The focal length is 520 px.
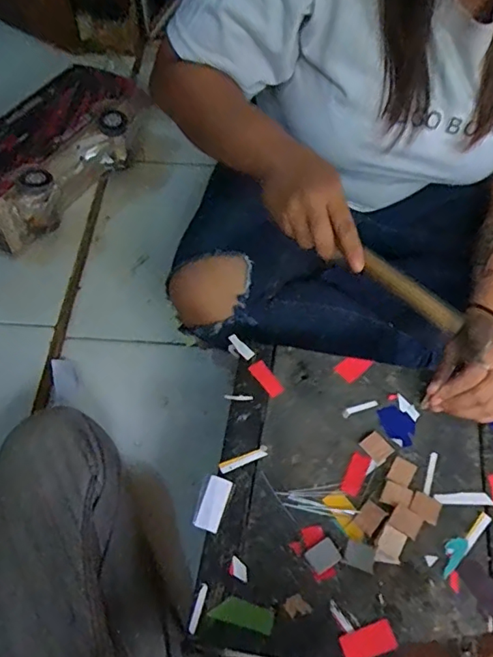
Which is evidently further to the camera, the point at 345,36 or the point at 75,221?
the point at 75,221

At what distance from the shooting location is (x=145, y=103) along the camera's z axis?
883mm

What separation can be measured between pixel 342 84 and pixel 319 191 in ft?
0.504

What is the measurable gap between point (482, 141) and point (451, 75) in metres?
0.079

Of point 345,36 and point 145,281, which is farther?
point 145,281

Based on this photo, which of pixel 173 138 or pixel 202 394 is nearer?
pixel 202 394

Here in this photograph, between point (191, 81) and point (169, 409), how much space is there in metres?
0.407

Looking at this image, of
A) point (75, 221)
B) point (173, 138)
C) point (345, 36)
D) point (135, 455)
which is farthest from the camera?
point (173, 138)

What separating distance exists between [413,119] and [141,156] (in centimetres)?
51.3

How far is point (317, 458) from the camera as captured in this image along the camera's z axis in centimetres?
47.2

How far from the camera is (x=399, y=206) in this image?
73.9cm

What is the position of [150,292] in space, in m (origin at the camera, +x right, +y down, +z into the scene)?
(-0.158, -0.057, 0.848)

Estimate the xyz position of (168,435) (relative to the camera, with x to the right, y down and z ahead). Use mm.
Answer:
(-105, 144, 683)

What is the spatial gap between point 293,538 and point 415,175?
1.376 ft

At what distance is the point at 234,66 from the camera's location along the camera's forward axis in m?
0.557

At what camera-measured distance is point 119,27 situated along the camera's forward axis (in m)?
1.069

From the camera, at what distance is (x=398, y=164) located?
1.940 feet

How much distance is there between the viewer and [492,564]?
43.0 centimetres

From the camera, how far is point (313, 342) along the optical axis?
0.625m

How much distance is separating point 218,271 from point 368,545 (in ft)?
1.088

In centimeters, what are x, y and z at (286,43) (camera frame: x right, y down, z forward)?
(3.9, -28.3, 52.6)

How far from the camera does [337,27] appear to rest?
510 mm

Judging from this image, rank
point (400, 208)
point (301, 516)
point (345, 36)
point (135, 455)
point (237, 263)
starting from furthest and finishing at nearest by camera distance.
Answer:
1. point (400, 208)
2. point (135, 455)
3. point (237, 263)
4. point (345, 36)
5. point (301, 516)
